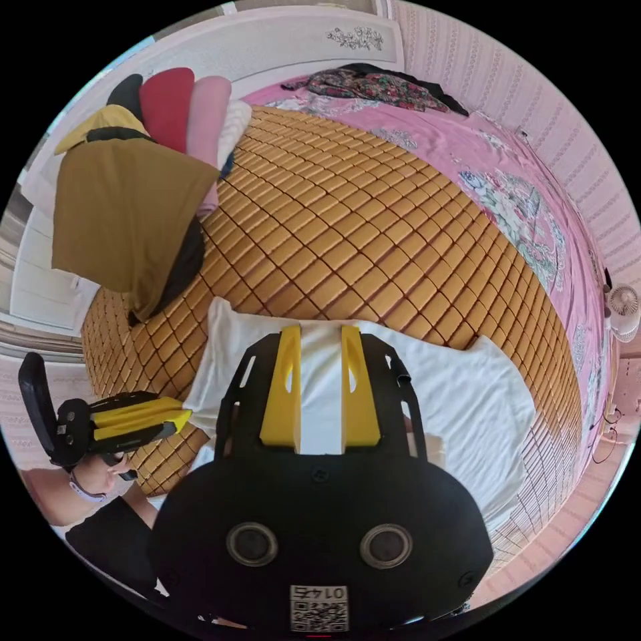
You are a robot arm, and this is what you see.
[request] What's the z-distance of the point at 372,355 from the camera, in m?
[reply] About 0.090 m from the camera.
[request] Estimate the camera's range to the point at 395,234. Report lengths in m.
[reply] I'd estimate 0.196 m.
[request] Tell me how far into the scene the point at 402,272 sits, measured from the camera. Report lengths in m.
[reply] I'd estimate 0.189 m.
